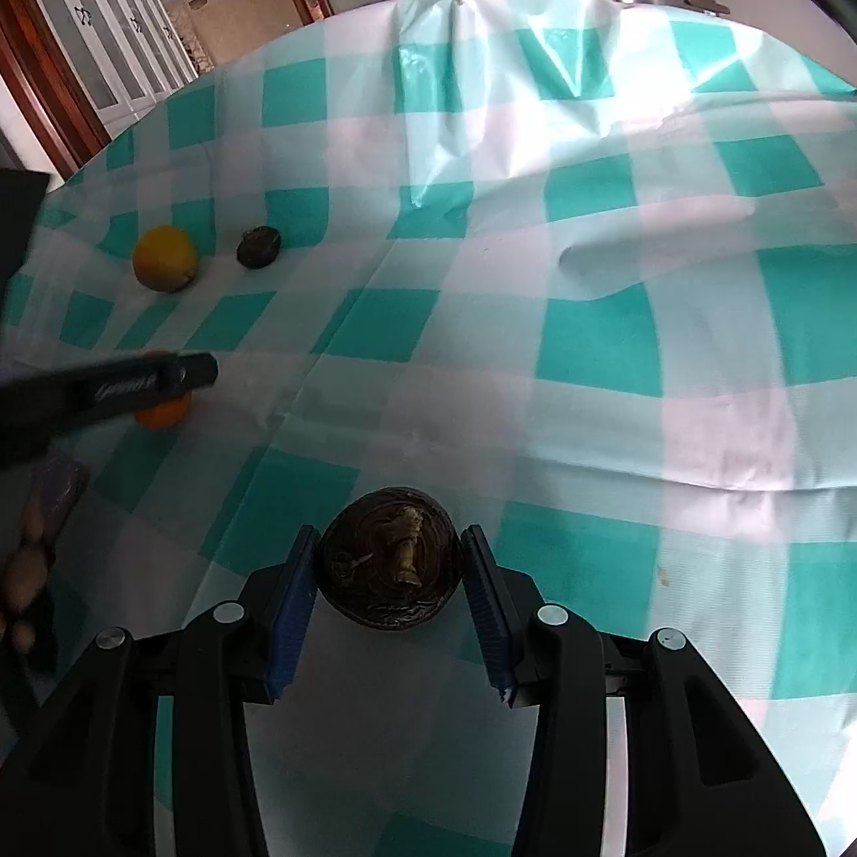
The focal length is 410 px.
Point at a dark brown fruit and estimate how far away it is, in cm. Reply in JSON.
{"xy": [389, 558], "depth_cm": 9.8}
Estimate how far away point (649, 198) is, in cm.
14.9
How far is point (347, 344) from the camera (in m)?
0.198
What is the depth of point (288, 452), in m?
0.169
